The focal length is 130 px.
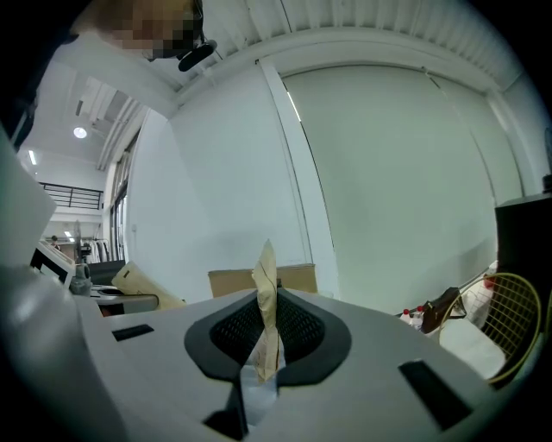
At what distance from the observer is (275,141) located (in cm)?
66.3

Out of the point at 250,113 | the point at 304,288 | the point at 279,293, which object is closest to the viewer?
the point at 279,293

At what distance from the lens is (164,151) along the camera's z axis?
106.0 centimetres

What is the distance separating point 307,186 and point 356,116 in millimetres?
698

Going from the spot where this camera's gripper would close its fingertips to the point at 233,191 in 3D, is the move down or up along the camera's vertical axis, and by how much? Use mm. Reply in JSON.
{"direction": "up", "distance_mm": 228}

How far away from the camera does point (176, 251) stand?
84.3cm

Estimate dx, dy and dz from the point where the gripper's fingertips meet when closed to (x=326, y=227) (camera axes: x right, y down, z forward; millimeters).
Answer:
(220, -29, 421)

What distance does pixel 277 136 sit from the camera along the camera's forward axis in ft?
2.173

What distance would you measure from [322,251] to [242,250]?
15.66 inches

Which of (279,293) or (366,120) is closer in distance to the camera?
(279,293)

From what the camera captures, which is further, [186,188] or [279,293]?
[186,188]

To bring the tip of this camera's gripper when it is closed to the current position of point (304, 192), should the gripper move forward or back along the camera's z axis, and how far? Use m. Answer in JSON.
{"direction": "forward", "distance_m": 0.465}

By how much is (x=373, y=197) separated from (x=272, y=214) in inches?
22.00

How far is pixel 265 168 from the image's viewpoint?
0.667 m

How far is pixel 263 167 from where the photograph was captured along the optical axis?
2.202ft

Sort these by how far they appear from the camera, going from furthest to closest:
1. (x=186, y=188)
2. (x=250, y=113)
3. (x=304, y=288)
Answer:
(x=186, y=188) > (x=250, y=113) > (x=304, y=288)

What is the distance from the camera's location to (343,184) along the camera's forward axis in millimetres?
664

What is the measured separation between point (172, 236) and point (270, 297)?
1133 mm

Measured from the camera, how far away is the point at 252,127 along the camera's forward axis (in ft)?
2.364

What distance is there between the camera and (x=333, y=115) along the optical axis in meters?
0.705

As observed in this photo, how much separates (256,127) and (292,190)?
19.52 inches

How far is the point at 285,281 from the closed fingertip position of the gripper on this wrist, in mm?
490

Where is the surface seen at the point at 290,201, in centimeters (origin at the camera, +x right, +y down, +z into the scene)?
(6.9, -9.6, 61.3)

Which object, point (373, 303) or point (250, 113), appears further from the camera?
point (250, 113)

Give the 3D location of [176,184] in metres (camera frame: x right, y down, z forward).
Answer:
(-0.822, -0.311, 0.904)

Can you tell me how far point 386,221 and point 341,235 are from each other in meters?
0.271

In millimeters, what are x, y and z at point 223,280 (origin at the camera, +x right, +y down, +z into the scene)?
(-291, 331, 665)
